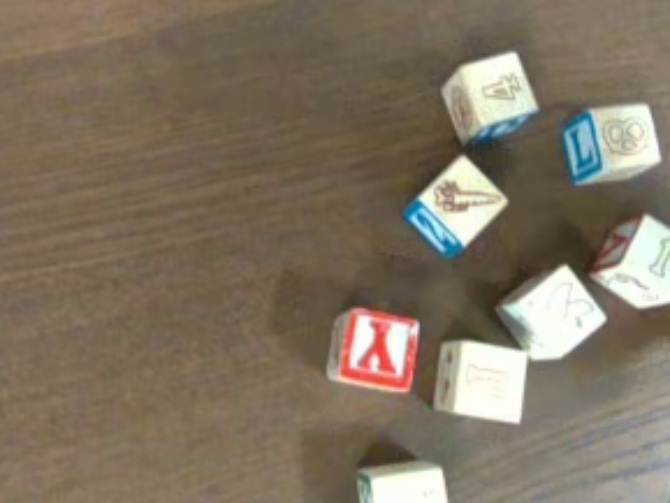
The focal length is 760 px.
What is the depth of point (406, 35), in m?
0.382
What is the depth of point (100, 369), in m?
0.327
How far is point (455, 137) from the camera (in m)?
0.373
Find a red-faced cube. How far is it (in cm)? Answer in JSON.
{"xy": [374, 348], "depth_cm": 31.4}
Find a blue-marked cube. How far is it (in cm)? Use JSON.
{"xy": [460, 202], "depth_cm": 33.3}
